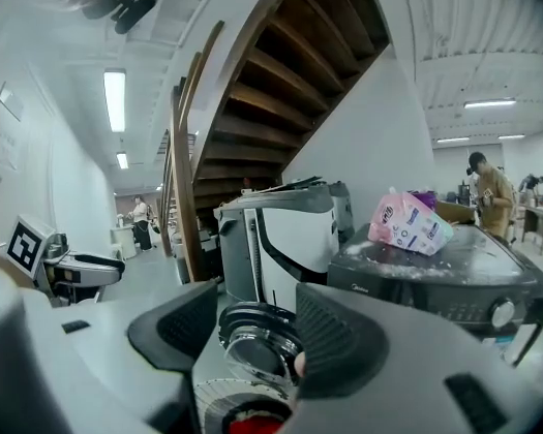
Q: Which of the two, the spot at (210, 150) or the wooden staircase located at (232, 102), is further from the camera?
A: The spot at (210, 150)
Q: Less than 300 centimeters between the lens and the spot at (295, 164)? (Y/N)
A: Y
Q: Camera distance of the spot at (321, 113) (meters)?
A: About 1.572 meters
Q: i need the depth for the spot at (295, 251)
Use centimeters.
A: About 70.3 centimeters
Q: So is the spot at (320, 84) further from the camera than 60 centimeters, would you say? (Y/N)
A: Y
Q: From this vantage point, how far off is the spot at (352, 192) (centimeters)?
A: About 162.6 centimeters
